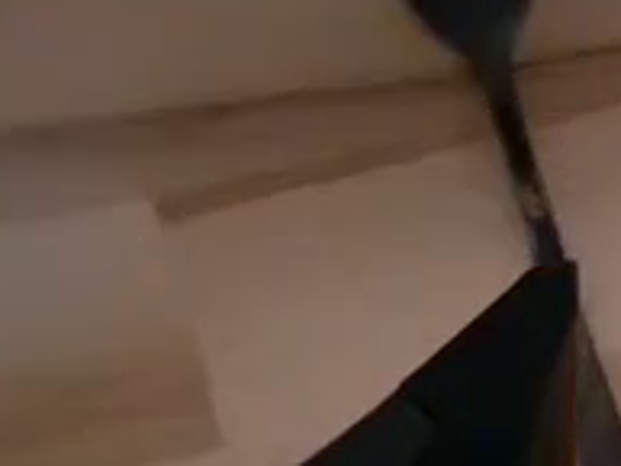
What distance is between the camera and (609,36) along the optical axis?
16.8 centimetres

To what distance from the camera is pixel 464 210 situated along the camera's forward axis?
17.8 cm

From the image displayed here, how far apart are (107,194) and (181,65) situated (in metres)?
0.02

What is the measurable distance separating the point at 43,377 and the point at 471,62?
0.287 feet

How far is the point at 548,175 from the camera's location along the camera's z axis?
175 mm

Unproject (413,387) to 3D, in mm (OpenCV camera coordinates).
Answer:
(8, 11, 77)

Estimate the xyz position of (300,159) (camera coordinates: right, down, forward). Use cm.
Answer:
(-0.1, -1.2, 17.8)

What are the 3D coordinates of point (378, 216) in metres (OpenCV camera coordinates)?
(0.012, -0.003, 0.179)

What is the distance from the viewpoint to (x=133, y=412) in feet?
0.63

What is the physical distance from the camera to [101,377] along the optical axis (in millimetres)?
190

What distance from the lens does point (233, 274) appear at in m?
0.18

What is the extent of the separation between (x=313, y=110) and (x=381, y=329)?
3.9 cm

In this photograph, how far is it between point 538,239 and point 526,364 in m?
0.10

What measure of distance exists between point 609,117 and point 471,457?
118 mm

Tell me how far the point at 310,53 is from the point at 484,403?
10.9 centimetres

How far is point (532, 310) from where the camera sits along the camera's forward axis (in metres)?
0.09

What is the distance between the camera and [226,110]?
17.7 cm

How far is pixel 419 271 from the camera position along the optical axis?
18.1 centimetres
